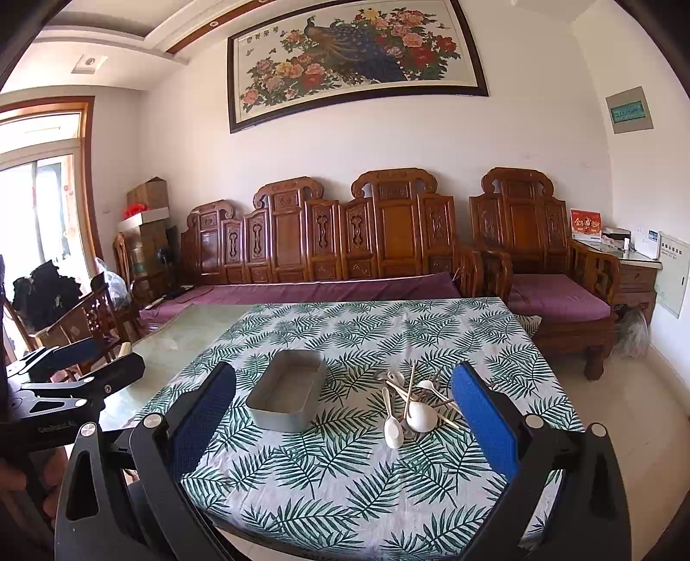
What's the distance from my viewpoint to the spot at pixel (390, 356)? (Unit: cm) Tell me briefly.
It's roughly 63.7 cm from the lens.

How far is the spot at pixel (199, 478) from me, looking through this camera? (Unit: cm) Tell me briefly.
Roughly 32.2 cm.

please estimate depth for the utensils located at (409, 406)
(Unit: cm) Tell me briefly.
Looks like 44.2 cm.

Say which is more distant from the camera: the tin located at (286, 391) or the spot at pixel (250, 243). Tell me briefly.
I think the spot at pixel (250, 243).

Along the viewing direction, how far away is the spot at pixel (415, 187)? (Unit: cm) Tell me briefly.
It's roughly 145.7 cm from the lens.

I need to know which is nearer the camera, the spot at pixel (391, 210) or the spot at pixel (217, 466). Tell me briefly.
The spot at pixel (217, 466), it seems.

